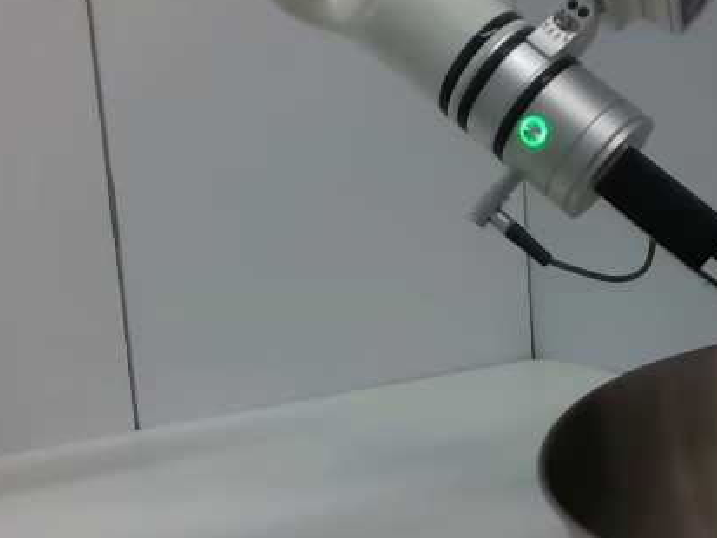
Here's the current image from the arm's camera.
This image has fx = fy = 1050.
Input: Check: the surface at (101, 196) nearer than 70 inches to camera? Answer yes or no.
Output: yes
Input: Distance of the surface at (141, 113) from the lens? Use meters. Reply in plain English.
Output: The surface at (141, 113) lies at roughly 0.842 meters from the camera.
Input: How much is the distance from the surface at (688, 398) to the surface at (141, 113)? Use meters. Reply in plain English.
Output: A straight line from the surface at (688, 398) to the surface at (141, 113) would be 0.510 meters long.
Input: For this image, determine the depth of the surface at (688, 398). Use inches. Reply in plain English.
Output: From the lens, the surface at (688, 398) is about 19.6 inches away.
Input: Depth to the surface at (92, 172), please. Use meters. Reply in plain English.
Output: From where the picture was taken, the surface at (92, 172) is about 0.831 meters away.
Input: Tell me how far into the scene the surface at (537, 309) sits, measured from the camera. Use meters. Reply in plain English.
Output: The surface at (537, 309) is at a depth of 1.012 meters.
